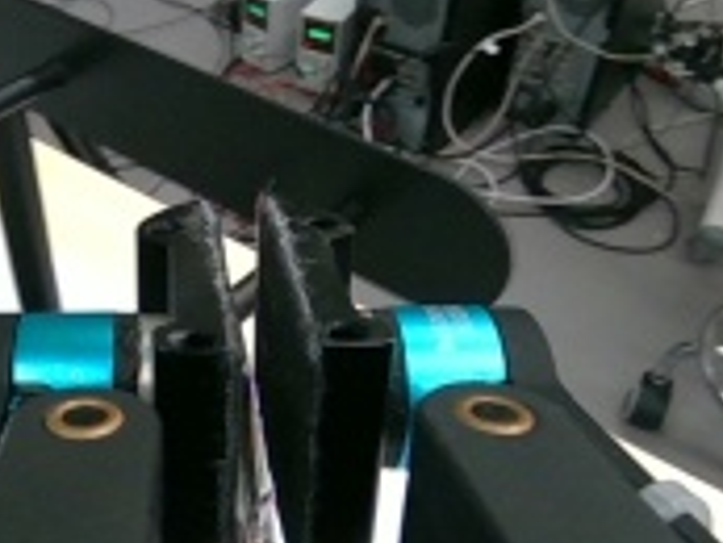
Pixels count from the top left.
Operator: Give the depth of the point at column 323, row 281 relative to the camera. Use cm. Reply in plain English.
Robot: The depth of the point at column 323, row 281 is 9.7 cm.
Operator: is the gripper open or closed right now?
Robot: nearly closed
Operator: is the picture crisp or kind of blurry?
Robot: kind of blurry
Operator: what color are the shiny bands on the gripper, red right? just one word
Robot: blue
